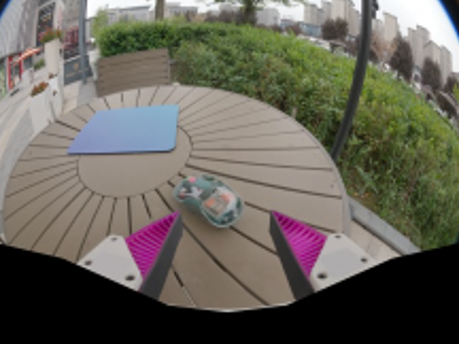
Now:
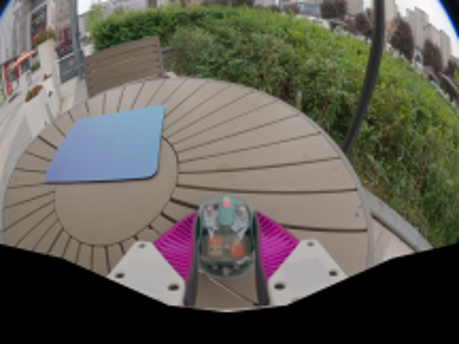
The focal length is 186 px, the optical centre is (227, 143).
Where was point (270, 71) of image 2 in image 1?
[268, 88]
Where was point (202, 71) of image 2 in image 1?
[204, 86]
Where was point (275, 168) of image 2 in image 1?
[266, 150]
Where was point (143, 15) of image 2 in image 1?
[150, 27]
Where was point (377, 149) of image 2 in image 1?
[367, 163]
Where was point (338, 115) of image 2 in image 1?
[330, 131]
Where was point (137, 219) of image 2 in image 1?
[158, 178]
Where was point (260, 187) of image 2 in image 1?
[255, 161]
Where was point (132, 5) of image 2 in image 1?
[138, 15]
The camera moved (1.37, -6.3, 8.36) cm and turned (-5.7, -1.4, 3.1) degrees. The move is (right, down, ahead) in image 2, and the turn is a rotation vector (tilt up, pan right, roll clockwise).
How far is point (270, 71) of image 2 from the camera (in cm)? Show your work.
Match in image 1: (268, 88)
Lens distortion: too large to triangulate
Depth ≈ 168.0 cm
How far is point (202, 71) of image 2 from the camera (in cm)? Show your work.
Match in image 1: (204, 86)
Lens distortion: too large to triangulate
Depth ≈ 223.0 cm
